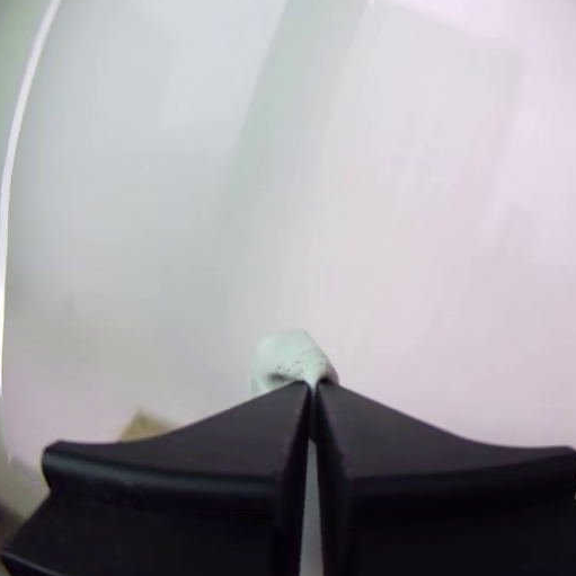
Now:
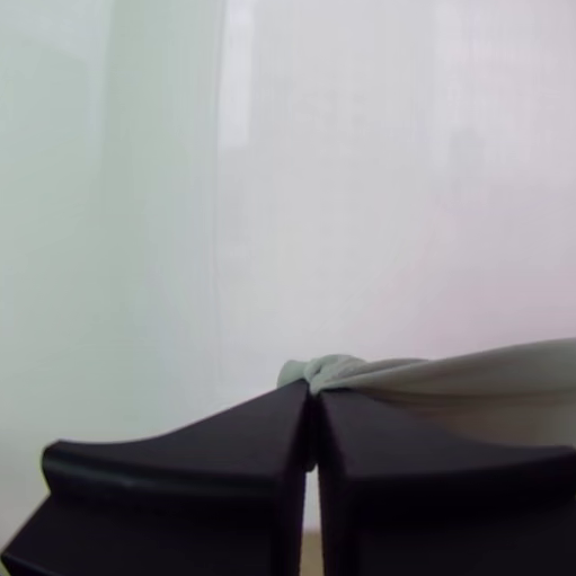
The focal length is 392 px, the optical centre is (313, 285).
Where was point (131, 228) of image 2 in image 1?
[247, 184]
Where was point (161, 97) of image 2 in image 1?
[293, 109]
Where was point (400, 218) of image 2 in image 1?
[420, 230]
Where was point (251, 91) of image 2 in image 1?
[351, 125]
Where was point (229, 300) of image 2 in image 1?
[296, 250]
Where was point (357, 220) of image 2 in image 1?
[393, 224]
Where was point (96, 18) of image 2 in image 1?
[262, 39]
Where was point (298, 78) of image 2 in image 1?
[381, 125]
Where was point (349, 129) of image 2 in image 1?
[404, 166]
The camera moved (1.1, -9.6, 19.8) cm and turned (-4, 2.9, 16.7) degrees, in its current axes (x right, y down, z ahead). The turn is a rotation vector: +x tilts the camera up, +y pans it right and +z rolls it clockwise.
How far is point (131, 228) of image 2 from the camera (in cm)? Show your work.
In image 1: (247, 184)
Lens distortion: too large to triangulate
Depth by eye ≈ 36.8 cm
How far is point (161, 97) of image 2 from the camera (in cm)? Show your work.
In image 1: (293, 109)
Lens distortion: too large to triangulate
Depth by eye ≈ 33.2 cm
